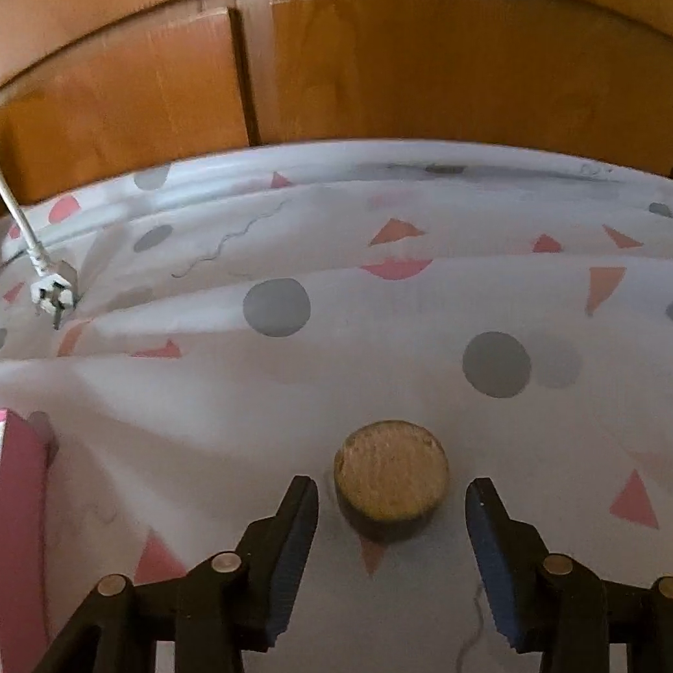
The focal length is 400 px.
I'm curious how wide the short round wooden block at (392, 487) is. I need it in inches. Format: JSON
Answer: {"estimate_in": 1.3}
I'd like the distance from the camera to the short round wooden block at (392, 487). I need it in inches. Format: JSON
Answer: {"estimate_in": 4.4}
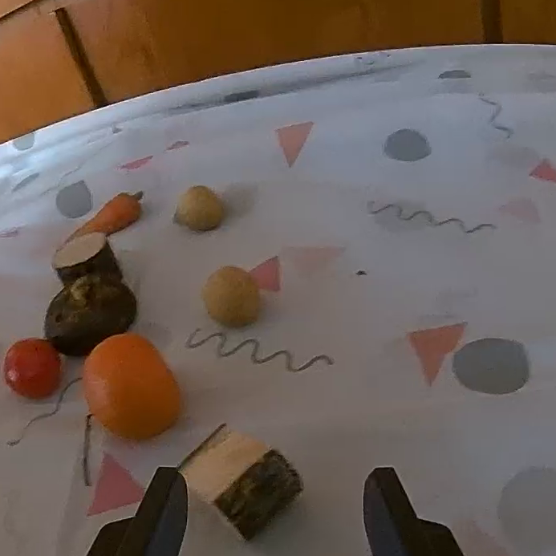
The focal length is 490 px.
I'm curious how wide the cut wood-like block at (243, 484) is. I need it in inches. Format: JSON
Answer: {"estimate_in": 1.2}
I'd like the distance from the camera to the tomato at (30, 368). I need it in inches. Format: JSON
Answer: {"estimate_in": 7.9}
